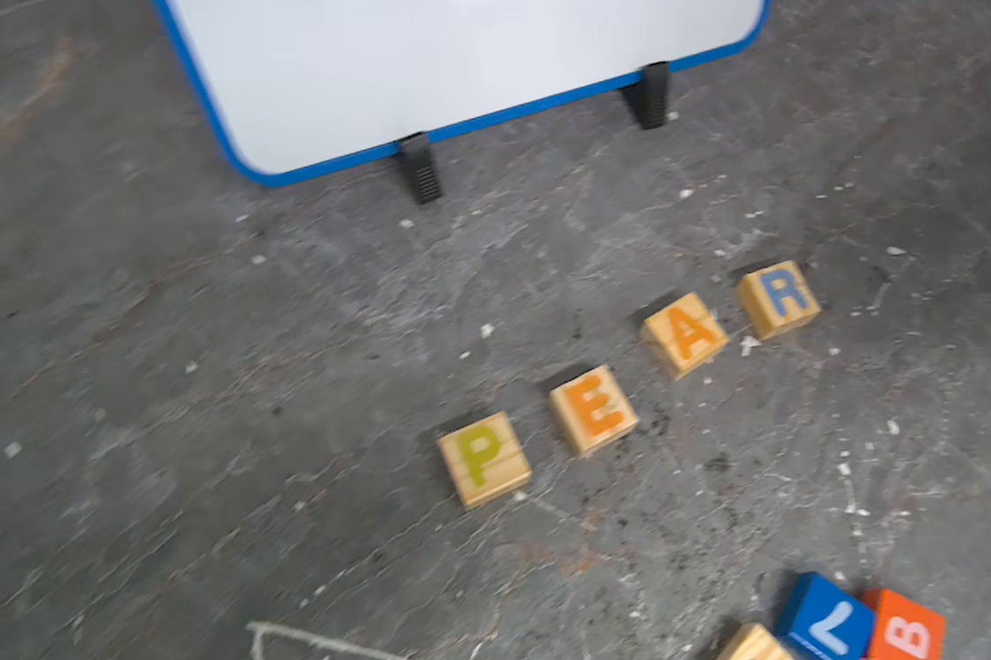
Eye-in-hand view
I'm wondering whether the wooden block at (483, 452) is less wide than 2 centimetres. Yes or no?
no
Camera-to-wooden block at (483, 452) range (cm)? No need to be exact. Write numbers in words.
twenty-five centimetres
